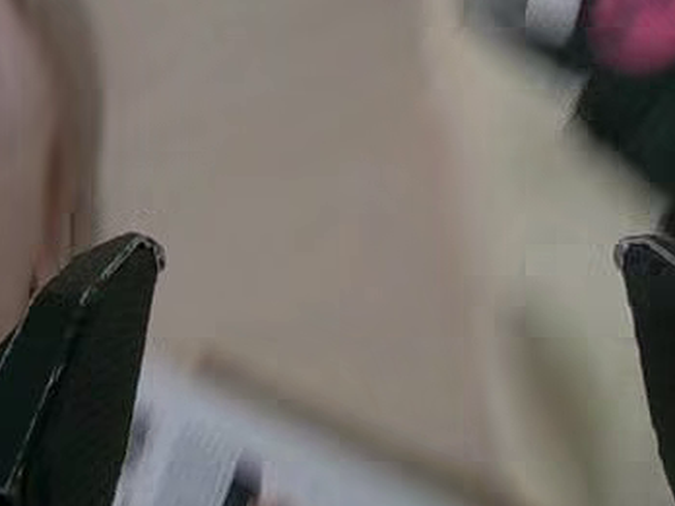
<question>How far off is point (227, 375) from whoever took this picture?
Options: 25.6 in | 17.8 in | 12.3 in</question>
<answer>12.3 in</answer>
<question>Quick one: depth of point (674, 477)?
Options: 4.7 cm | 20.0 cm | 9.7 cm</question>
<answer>9.7 cm</answer>
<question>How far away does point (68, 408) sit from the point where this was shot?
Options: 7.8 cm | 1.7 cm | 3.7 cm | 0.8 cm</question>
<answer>7.8 cm</answer>
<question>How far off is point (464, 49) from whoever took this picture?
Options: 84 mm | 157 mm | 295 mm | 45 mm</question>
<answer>295 mm</answer>
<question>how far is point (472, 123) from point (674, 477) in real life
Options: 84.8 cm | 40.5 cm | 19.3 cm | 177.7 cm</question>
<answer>19.3 cm</answer>
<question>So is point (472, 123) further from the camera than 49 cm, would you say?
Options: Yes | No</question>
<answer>No</answer>
